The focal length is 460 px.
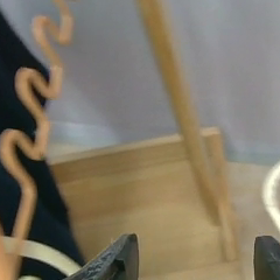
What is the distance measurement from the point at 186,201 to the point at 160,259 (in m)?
0.10

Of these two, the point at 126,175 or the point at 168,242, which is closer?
the point at 168,242

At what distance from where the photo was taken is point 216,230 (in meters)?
0.61

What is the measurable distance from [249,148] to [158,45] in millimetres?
368

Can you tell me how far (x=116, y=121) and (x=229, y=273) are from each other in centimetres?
35.4

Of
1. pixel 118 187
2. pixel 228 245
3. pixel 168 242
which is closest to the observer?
pixel 228 245

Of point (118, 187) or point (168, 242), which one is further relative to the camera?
point (118, 187)

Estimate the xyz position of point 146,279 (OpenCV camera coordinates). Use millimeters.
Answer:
(8, 168, 544)

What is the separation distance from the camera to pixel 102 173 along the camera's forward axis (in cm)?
72.0

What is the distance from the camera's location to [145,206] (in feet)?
2.19

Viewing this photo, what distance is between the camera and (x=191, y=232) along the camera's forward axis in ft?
2.03

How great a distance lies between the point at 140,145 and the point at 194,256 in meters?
0.19

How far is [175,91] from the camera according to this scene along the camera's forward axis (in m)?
0.41

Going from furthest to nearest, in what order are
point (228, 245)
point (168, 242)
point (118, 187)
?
point (118, 187) > point (168, 242) > point (228, 245)

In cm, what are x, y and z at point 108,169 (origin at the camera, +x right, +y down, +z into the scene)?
(-4.6, 4.7, 71.6)

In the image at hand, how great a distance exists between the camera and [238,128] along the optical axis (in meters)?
0.69

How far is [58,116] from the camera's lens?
0.83m

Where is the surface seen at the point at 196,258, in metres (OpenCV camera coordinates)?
(0.074, 0.157, 0.591)

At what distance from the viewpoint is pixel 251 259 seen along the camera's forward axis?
573 mm

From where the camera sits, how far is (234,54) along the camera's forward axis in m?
0.59

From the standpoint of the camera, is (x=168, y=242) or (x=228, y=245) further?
(x=168, y=242)

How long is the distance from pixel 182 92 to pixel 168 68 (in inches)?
1.36

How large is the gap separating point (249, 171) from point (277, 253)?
1.841 feet
